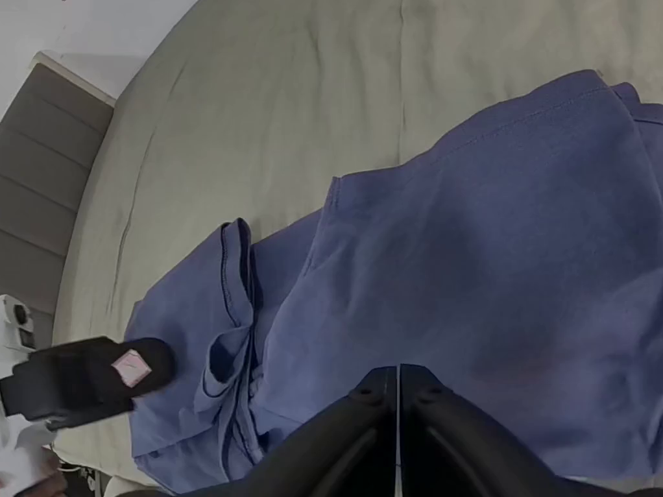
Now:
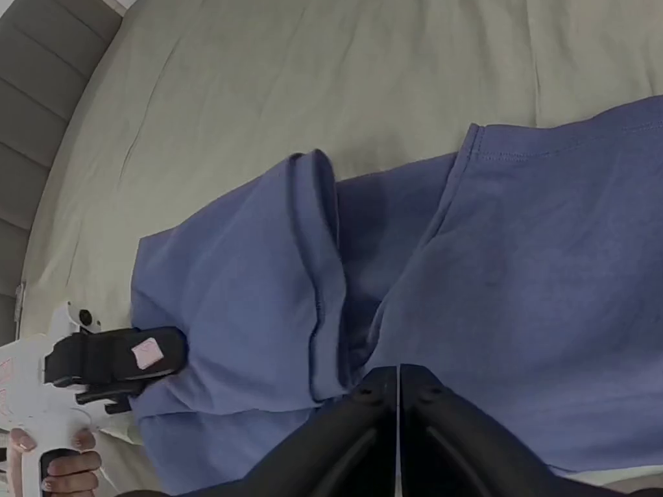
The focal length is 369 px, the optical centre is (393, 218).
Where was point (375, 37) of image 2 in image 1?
[287, 109]
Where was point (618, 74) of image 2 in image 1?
[477, 93]
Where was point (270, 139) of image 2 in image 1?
[217, 213]
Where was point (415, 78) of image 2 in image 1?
[313, 140]
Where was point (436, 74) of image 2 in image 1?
[328, 133]
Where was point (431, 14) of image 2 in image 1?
[327, 78]
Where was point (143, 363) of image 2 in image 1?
moved
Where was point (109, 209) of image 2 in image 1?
[112, 287]
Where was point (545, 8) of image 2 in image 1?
[416, 47]
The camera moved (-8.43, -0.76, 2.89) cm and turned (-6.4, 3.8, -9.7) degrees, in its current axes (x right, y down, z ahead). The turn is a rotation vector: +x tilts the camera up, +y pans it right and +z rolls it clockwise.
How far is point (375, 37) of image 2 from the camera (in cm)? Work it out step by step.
In image 1: (287, 109)
Lens distortion: too large to triangulate
Estimated depth ≈ 27.8 cm
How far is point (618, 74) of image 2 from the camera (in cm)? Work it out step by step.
In image 1: (477, 93)
Lens distortion: too large to triangulate
Estimated depth ≈ 18.8 cm
